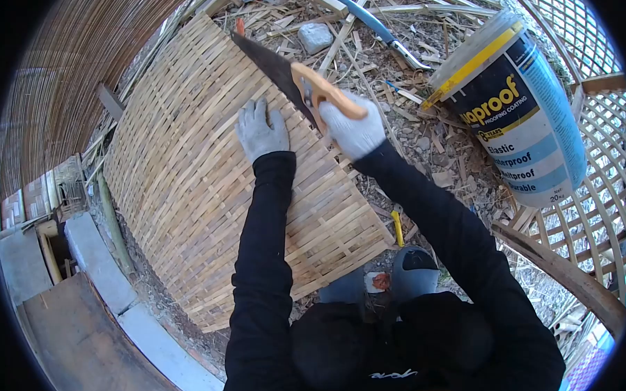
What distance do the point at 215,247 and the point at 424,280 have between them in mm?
601

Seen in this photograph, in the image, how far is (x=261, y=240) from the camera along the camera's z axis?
0.336 m

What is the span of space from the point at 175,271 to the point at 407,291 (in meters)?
0.827

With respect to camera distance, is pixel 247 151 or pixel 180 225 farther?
pixel 180 225

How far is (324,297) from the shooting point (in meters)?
0.536

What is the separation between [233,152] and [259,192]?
0.606 ft

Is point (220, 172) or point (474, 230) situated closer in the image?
point (474, 230)

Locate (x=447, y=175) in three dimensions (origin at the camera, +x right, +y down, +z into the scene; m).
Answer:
(0.346, -0.053, 0.473)

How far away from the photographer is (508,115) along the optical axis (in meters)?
0.235

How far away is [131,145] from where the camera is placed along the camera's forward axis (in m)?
0.626

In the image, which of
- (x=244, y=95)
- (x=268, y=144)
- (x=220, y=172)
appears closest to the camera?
(x=268, y=144)

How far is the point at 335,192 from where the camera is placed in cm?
47.1

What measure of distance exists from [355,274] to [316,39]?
2.125 feet

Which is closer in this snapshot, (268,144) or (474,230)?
(474,230)

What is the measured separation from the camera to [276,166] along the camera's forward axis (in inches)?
16.72

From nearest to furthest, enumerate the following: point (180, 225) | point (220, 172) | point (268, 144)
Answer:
point (268, 144) → point (220, 172) → point (180, 225)

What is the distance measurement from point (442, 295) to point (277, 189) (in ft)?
1.287

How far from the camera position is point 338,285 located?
1.698 ft

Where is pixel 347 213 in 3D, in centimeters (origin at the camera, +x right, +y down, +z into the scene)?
(7.6, 4.1, 47.6)

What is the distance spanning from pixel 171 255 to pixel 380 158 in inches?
31.61

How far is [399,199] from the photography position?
0.308 meters

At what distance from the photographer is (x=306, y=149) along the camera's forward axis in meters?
0.470

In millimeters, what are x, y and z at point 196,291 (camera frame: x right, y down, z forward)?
(-449, 365, 670)
